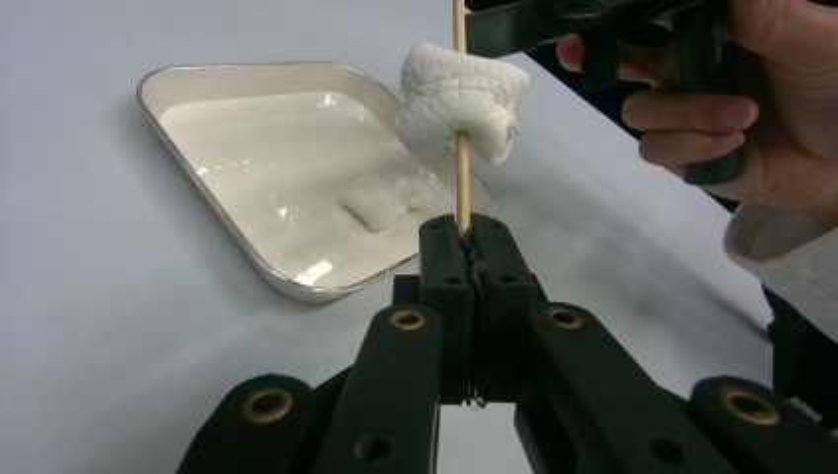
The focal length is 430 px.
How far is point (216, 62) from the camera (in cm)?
26.4
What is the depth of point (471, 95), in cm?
13.1
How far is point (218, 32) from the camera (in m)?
0.286
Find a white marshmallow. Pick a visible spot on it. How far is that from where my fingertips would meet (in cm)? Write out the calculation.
Where the fingertips would meet: pixel (455, 265), depth ≈ 11.4 cm
White marshmallow: pixel (463, 89), depth ≈ 13.3 cm
Forward = object depth − fingertip depth = 13.3 − 11.4 = 1.9 cm
Right of the fingertips ≈ 0.4 cm
Down from the fingertips ≈ -5.3 cm
Straight-line distance = √(forward² + right² + down²) = √(1.9² + 0.4² + (-5.3)²) = 5.6 cm
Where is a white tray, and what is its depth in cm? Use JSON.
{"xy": [277, 131], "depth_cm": 24.2}
